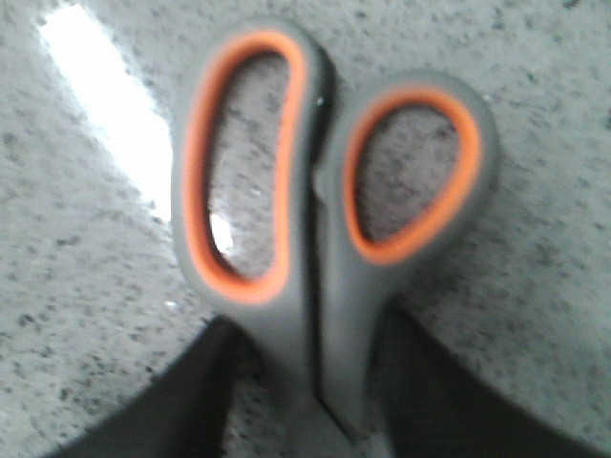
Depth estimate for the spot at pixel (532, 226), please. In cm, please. I'd estimate 12.4 centimeters.
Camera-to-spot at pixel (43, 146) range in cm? About 12.0 centimeters from the camera.
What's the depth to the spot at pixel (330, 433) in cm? It's roughly 12.2 centimeters from the lens.
